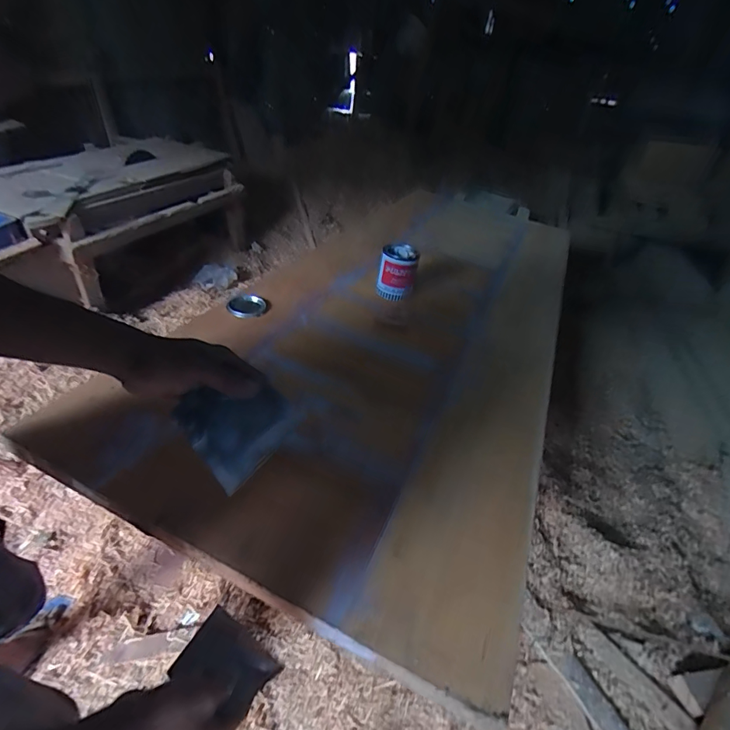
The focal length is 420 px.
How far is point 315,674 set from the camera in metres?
1.007

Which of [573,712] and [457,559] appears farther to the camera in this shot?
[573,712]

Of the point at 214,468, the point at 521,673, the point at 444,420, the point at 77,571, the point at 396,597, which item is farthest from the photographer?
the point at 77,571

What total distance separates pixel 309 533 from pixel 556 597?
85.0 cm

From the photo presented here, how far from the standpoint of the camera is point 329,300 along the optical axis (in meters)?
1.198

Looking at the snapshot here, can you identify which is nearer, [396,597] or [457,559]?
[396,597]

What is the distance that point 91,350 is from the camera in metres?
0.376

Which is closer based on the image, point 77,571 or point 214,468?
point 214,468

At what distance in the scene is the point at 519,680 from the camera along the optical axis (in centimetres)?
95.3

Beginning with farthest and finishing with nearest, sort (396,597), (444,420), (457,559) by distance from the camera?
(444,420) → (457,559) → (396,597)

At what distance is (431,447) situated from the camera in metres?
0.790

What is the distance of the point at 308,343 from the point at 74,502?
0.982 m

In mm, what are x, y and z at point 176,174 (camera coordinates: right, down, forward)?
(-1109, -1116, 2462)

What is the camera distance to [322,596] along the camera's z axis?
51.6cm

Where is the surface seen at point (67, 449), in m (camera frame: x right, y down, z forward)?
(-0.457, 0.130, 0.644)

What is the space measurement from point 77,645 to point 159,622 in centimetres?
18.3

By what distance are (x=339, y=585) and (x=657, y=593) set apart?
43.07 inches

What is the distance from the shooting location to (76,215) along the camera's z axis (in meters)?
1.851

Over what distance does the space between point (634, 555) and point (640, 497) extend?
0.295m

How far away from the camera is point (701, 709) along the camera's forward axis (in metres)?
0.925

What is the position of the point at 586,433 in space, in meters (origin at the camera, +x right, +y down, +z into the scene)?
(0.869, 0.270, 1.649)

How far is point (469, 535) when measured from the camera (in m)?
0.635

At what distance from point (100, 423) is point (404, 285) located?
31.87 inches
